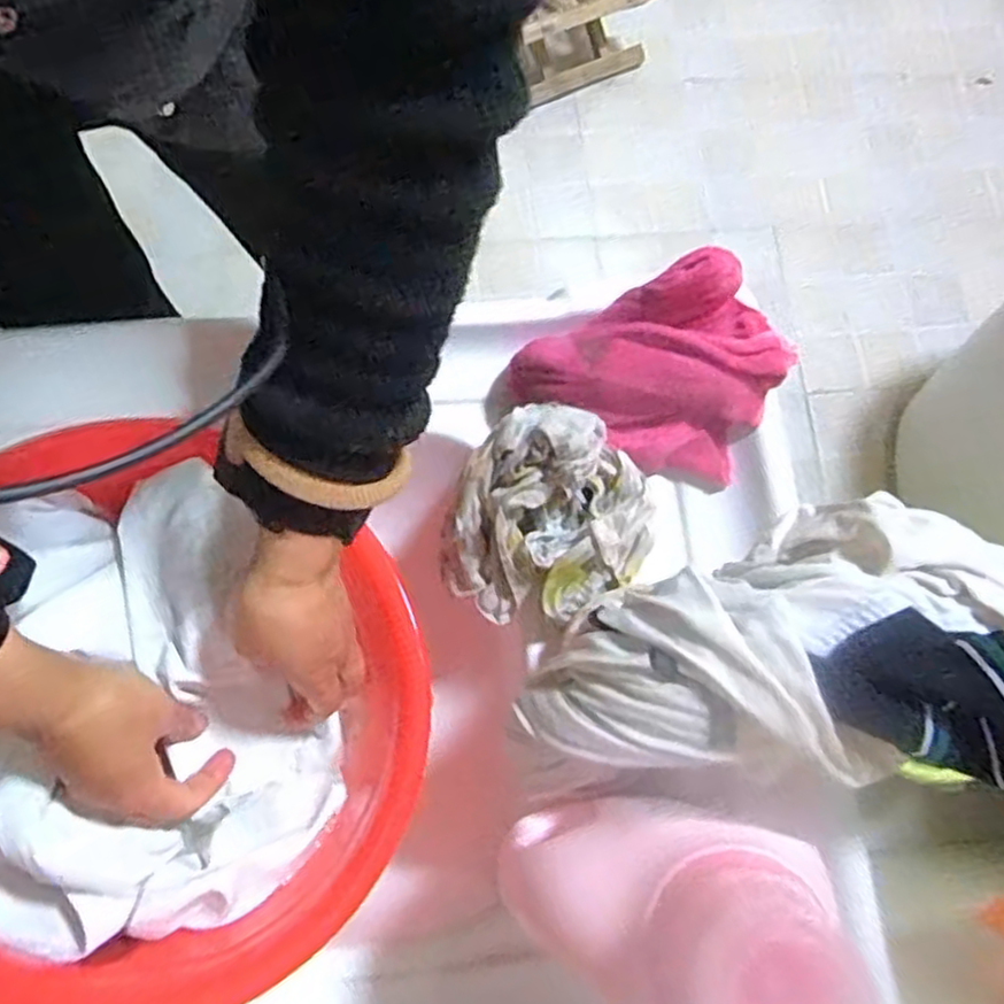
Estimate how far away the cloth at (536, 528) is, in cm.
44.7
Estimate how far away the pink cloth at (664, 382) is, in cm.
45.9
